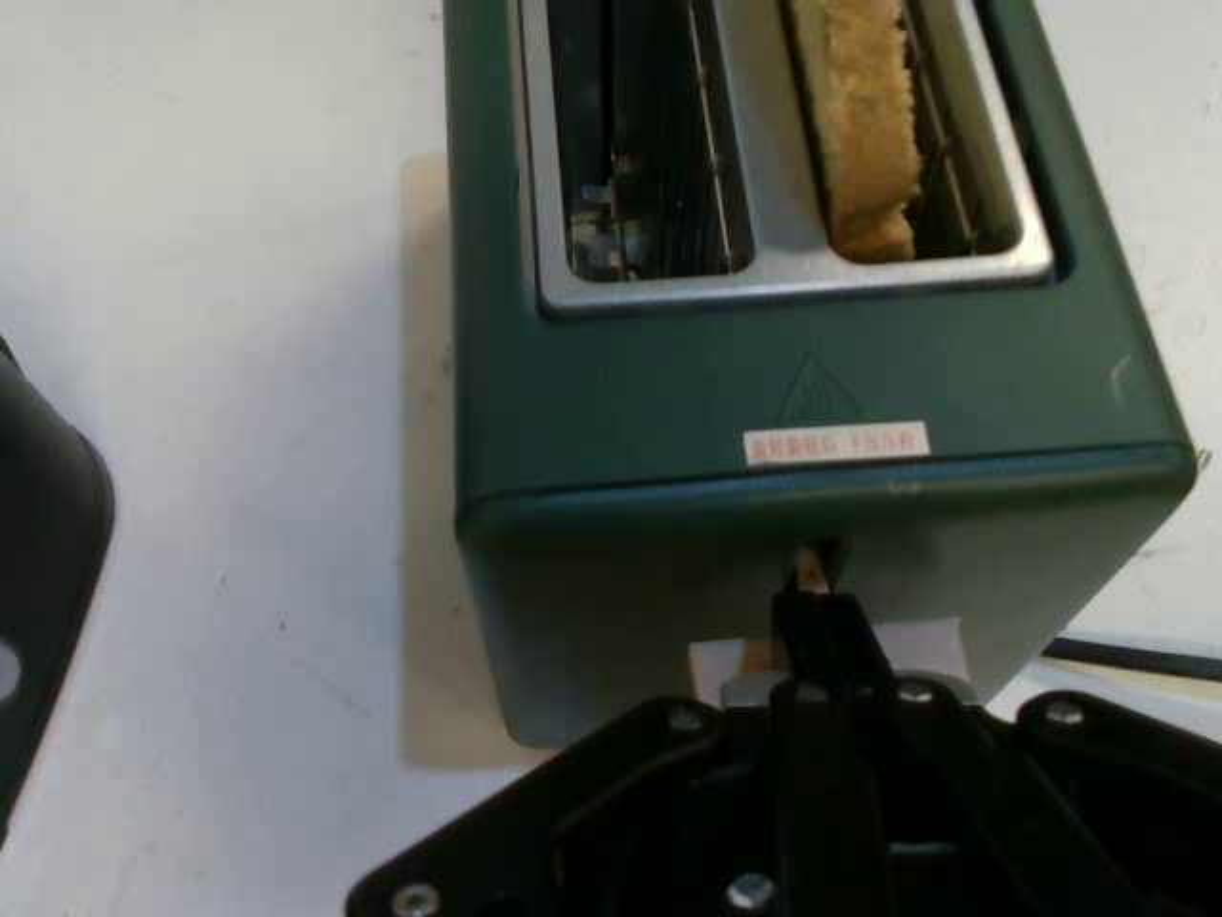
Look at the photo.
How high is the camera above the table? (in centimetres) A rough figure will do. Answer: The camera is at 34 centimeters.
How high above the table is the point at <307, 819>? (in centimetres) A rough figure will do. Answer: It's 0 centimeters up.
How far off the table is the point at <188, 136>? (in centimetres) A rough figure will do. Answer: Its height is 0 centimeters.
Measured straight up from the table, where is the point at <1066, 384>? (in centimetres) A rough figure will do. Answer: It's 17 centimeters up.
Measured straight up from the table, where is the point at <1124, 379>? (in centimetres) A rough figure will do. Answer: It's 17 centimeters up.
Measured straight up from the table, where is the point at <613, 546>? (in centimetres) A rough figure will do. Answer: Its height is 16 centimeters.
